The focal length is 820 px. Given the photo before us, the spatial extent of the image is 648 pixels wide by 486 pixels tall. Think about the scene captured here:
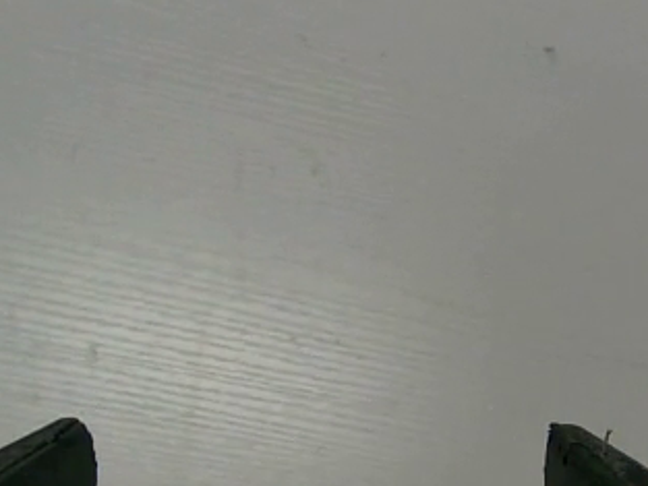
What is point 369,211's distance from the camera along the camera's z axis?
358 millimetres

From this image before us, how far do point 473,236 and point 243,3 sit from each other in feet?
0.469

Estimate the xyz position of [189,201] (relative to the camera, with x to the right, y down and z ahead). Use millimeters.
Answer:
(-54, -16, 336)

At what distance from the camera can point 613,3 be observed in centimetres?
43.0

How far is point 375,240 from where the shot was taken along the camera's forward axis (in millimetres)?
355

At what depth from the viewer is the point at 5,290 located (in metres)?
0.306

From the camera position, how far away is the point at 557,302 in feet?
1.223

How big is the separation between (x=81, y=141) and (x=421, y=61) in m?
0.157

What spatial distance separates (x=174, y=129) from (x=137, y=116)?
0.051 ft

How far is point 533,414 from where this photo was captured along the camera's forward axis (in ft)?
1.160

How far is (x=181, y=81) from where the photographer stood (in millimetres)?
350

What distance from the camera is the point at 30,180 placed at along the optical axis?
1.049 feet

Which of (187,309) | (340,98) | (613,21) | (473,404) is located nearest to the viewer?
(187,309)

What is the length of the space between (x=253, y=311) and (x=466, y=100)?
0.145 m

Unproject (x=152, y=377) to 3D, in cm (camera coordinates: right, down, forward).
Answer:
(-6.6, 5.2, 31.2)

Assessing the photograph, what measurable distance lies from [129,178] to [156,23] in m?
0.069

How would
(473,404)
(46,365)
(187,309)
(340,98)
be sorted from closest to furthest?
(46,365), (187,309), (473,404), (340,98)

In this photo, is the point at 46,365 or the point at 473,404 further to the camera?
the point at 473,404

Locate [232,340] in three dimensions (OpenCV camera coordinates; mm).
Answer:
(-36, 39, 325)

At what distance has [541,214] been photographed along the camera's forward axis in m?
0.383

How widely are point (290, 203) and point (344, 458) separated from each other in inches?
4.28

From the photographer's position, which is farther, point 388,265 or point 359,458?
point 388,265
